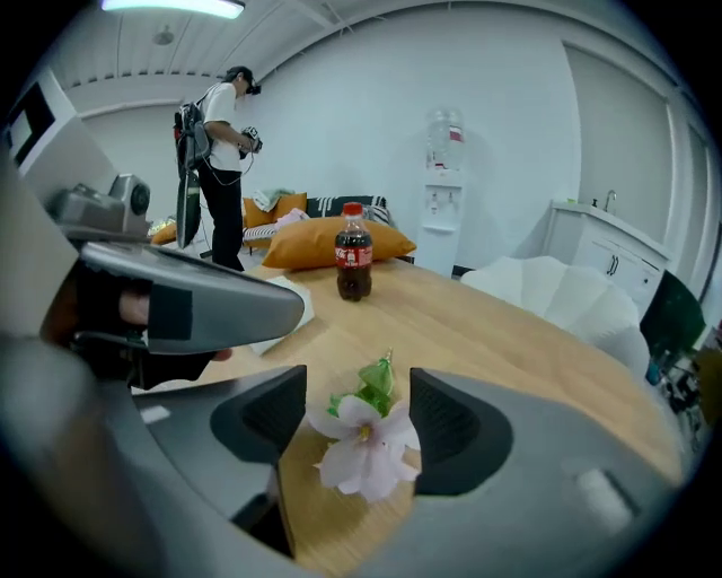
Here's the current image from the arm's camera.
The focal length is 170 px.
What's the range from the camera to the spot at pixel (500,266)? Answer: 0.74m
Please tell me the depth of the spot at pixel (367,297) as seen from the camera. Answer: 0.31m
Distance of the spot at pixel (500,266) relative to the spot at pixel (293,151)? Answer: 2.38m
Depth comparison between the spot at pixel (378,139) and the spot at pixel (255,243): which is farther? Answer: the spot at pixel (255,243)
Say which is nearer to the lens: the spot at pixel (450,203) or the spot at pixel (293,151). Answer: the spot at pixel (450,203)
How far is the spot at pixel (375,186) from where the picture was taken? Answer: 1.47m
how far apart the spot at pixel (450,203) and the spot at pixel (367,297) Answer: 1.06m
